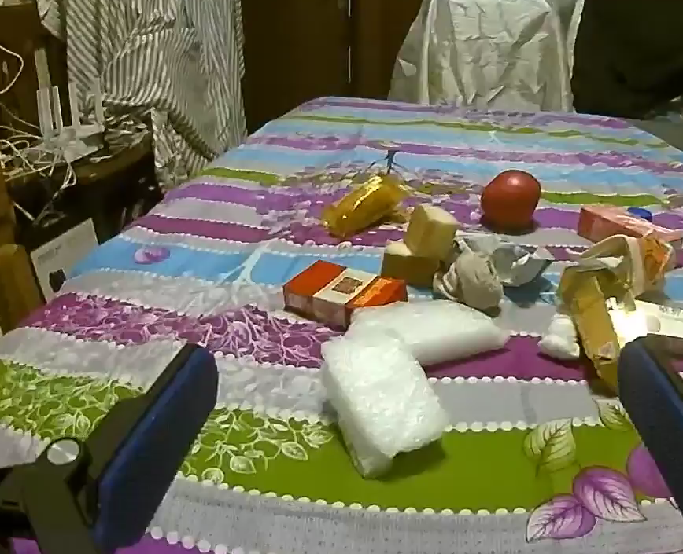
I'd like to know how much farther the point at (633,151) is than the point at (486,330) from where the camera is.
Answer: 0.58 meters
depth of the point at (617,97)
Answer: 1.54 meters
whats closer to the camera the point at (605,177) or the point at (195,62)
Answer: the point at (605,177)
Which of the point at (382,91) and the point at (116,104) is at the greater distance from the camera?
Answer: the point at (382,91)
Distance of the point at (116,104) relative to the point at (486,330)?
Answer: 1.39 meters
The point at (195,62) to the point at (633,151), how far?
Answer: 1.52 meters
